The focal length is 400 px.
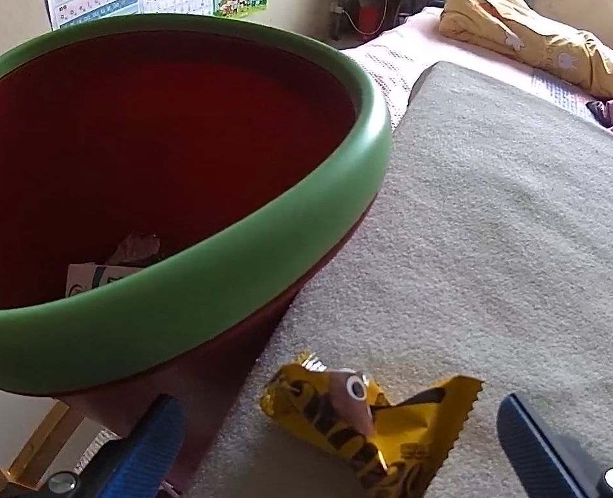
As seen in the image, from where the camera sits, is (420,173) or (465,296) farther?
(420,173)

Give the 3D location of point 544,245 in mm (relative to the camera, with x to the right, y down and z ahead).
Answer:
(122, -4, 180)

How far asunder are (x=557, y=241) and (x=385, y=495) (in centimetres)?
16.7

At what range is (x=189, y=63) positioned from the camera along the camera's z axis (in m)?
0.236

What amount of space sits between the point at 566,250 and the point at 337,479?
16.4cm

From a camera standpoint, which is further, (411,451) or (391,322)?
(391,322)

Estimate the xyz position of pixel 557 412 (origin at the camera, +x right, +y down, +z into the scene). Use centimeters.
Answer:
(9.7, 6.2, 12.2)

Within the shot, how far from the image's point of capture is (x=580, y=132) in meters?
0.277

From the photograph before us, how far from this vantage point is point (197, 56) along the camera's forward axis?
23.3 cm

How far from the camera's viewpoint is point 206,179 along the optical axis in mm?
279

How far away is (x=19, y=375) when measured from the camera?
8.1 centimetres

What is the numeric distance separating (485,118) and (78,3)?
1.321 m

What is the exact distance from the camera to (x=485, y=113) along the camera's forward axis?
270 millimetres

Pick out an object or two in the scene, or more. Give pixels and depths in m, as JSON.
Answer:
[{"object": "green-rimmed red plastic bin", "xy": [136, 326], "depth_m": 0.084}, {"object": "yellow foil snack wrapper", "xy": [377, 430], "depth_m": 0.091}]

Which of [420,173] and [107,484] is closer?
[107,484]

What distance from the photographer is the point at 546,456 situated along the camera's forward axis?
6.8 cm

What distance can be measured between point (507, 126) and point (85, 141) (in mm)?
303

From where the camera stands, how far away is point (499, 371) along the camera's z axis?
135mm
